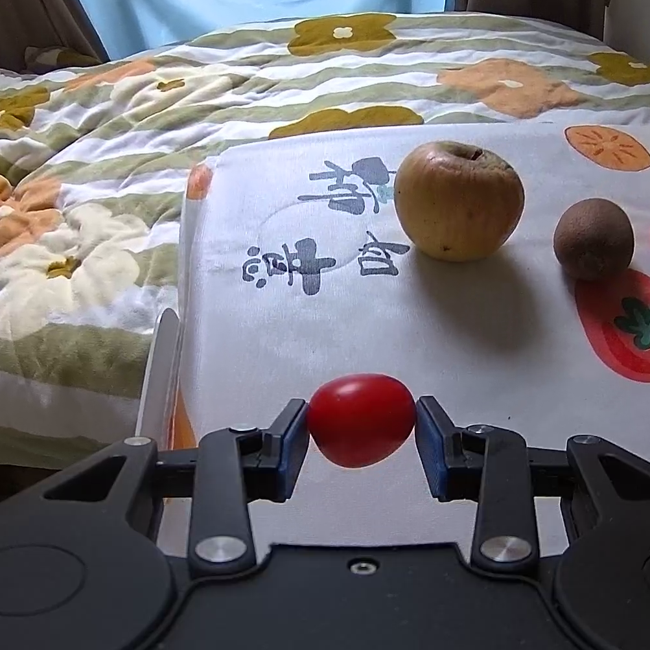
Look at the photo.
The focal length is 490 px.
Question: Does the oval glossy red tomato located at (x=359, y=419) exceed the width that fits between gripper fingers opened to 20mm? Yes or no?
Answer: yes

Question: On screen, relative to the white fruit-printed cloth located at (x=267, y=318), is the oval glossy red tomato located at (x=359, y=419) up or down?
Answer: down

